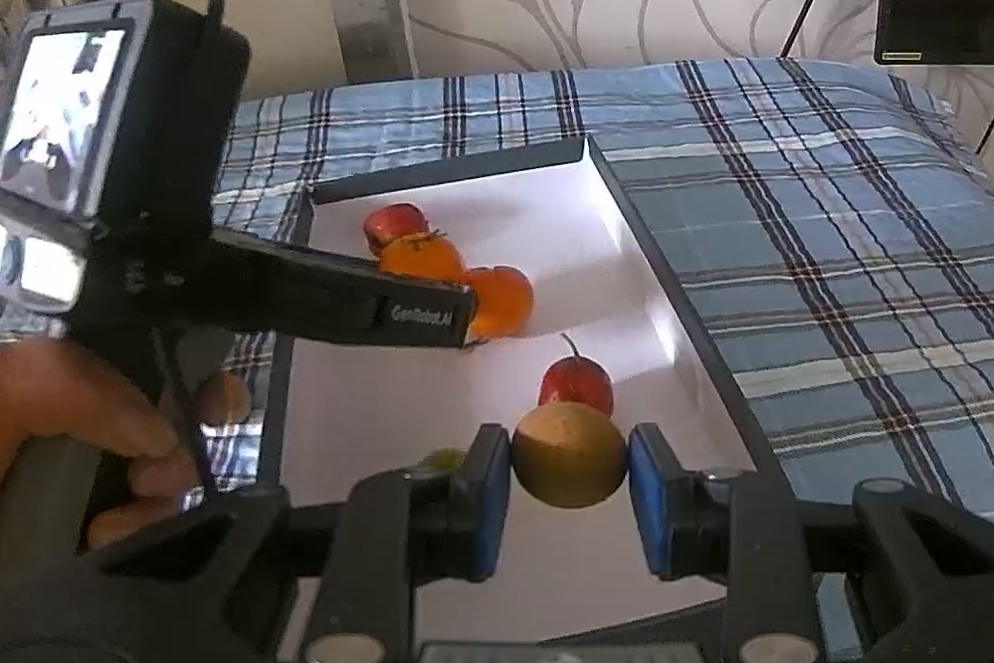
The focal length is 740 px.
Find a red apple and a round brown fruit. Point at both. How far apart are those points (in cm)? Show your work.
Red apple: pixel (577, 378), depth ≈ 28.6 cm
Round brown fruit: pixel (571, 459), depth ≈ 13.1 cm
Offset across the image ≈ 1.1 cm
Depth offset = 28.6 − 13.1 = 15.5 cm
Total distance = √(offset across the image² + depth offset²) = √(1.1² + 15.5²) = 15.5 cm
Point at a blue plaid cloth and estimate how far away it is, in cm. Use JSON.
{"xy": [892, 325], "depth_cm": 34.3}
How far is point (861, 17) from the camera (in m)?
0.703
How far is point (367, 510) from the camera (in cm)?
8.2
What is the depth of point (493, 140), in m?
0.530
